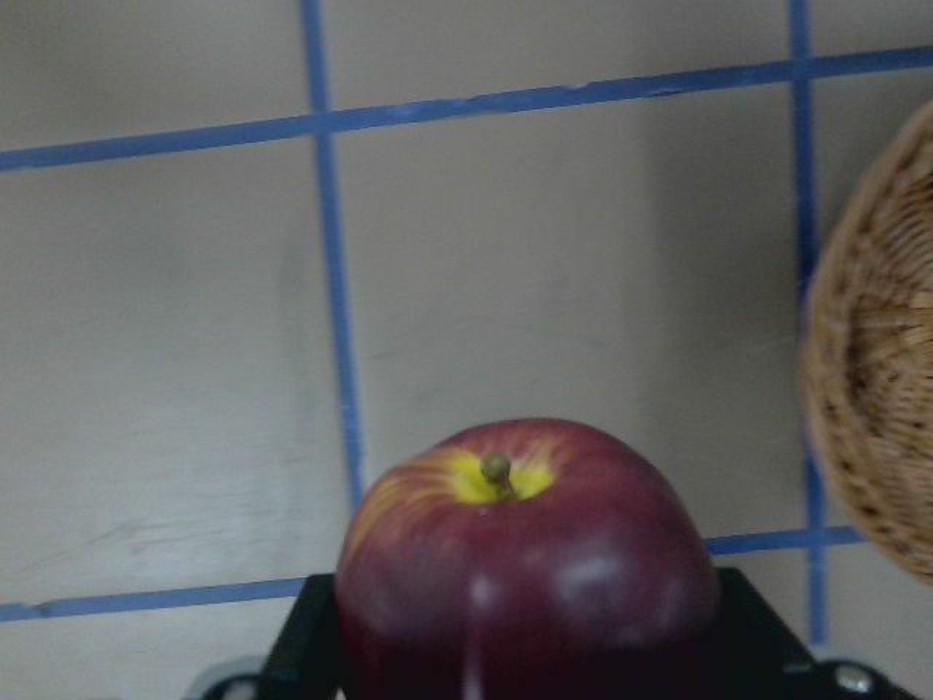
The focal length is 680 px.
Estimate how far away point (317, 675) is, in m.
0.126
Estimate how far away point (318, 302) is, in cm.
34.3
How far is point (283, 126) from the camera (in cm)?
33.4
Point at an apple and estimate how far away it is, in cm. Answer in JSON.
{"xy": [519, 562], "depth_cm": 12.0}
